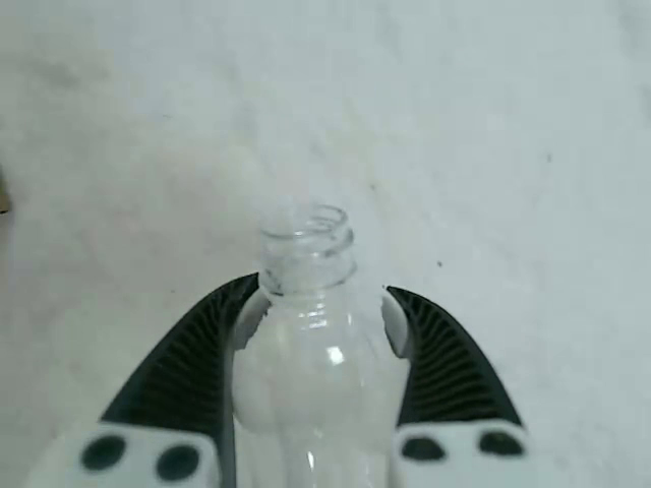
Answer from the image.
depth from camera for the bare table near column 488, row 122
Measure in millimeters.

182

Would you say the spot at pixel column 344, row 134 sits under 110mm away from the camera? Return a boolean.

false

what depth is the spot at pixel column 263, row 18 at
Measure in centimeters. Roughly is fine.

18

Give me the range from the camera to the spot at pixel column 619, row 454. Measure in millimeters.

197

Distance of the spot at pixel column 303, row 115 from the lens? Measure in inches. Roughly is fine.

7

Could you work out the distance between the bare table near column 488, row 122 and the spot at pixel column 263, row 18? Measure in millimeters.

98

